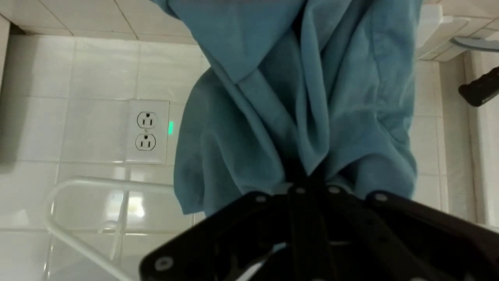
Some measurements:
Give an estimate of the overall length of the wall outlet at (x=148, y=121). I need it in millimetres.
110

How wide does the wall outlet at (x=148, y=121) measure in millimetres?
66

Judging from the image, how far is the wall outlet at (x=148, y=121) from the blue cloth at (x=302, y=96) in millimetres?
403

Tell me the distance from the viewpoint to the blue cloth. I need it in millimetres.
149

